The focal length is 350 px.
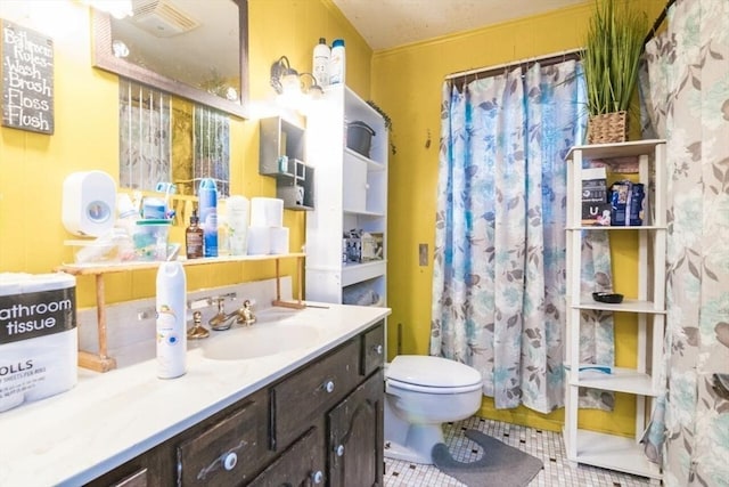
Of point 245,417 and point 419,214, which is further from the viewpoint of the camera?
point 419,214

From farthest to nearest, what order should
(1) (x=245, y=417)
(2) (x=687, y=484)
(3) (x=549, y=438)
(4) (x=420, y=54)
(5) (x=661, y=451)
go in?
(4) (x=420, y=54)
(3) (x=549, y=438)
(5) (x=661, y=451)
(2) (x=687, y=484)
(1) (x=245, y=417)

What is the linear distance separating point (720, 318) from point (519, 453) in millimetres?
1190

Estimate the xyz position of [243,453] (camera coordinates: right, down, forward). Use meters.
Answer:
(-0.24, 0.42, 0.71)

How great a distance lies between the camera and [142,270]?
1.01 m

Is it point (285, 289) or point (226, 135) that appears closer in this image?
point (226, 135)

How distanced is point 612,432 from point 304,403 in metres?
1.88

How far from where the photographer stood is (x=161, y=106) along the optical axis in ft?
3.48

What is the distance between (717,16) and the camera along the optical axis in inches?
40.4

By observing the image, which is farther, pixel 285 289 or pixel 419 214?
pixel 419 214

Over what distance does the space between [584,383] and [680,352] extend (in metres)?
0.50

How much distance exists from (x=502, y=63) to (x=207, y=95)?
5.56ft

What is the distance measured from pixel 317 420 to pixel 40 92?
1.02m

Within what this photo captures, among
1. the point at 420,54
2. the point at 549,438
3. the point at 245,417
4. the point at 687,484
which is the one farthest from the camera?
the point at 420,54

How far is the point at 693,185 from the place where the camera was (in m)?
1.26

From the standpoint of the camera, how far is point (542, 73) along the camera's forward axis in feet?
6.38

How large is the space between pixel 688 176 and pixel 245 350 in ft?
5.48

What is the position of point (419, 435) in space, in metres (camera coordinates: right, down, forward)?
(0.28, 0.96, 1.77)

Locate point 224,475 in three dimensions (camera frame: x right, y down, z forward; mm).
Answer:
(-262, 434, 660)

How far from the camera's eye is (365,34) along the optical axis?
221 cm

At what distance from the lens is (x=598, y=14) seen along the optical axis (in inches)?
65.0

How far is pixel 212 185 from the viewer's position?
3.48 ft

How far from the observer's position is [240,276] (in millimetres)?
1336
